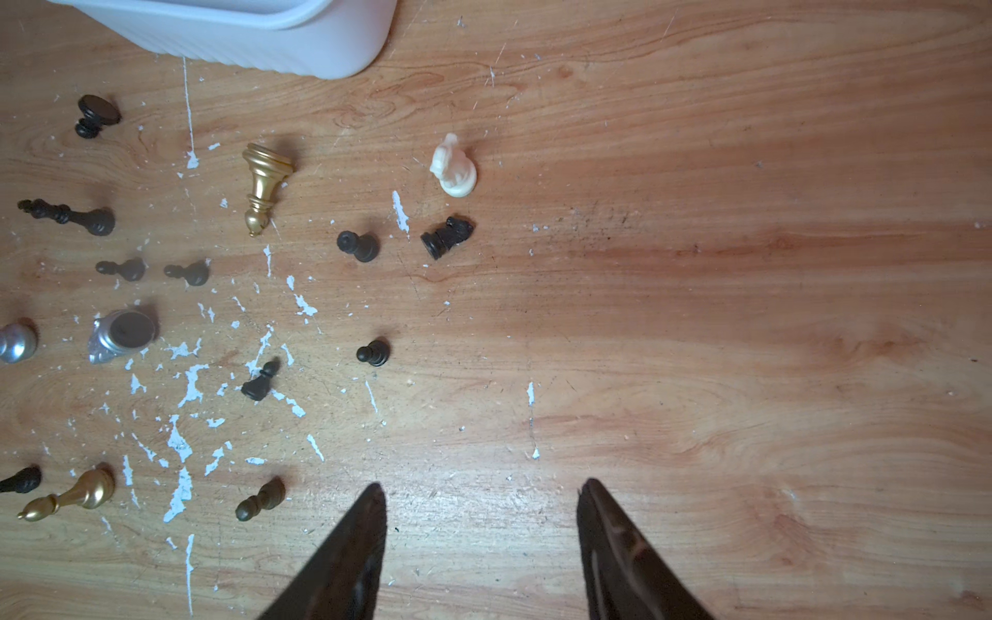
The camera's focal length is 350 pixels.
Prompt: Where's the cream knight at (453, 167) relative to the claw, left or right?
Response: left

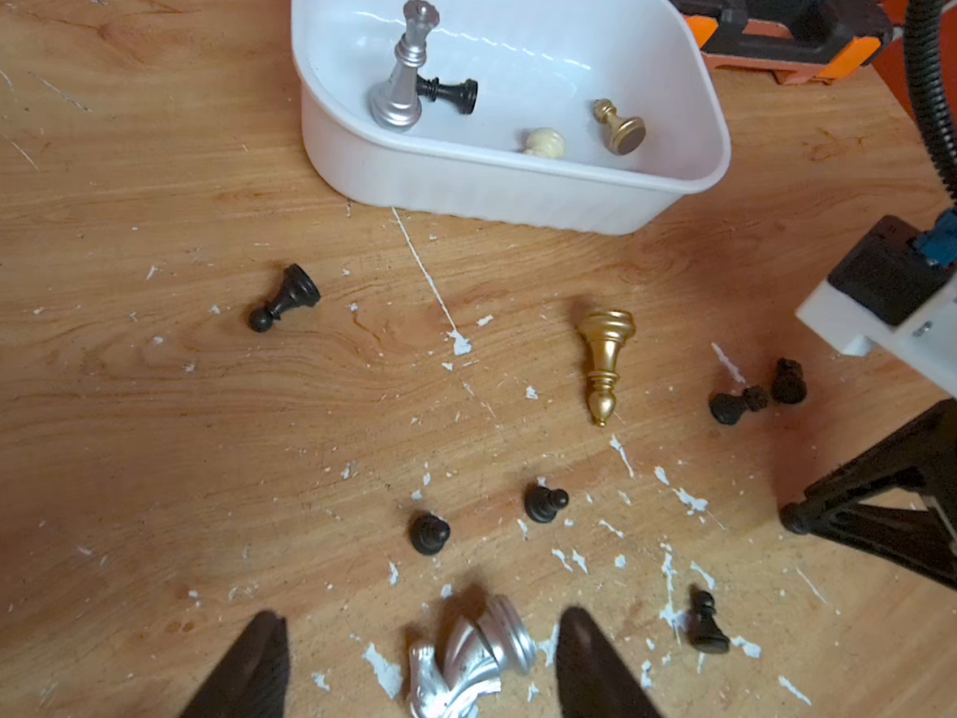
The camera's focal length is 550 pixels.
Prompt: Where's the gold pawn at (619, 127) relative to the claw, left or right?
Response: right

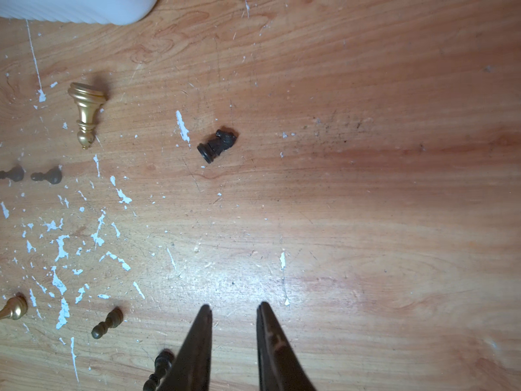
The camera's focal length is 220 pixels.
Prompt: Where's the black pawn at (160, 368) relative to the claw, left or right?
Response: left

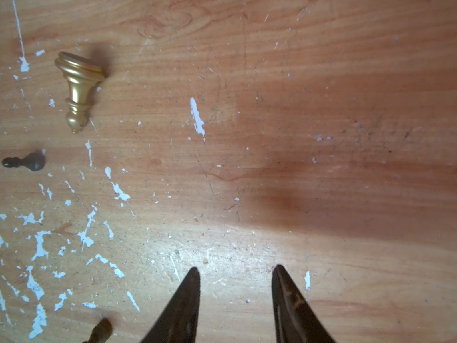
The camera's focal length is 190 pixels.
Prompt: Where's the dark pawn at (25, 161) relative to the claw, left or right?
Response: left

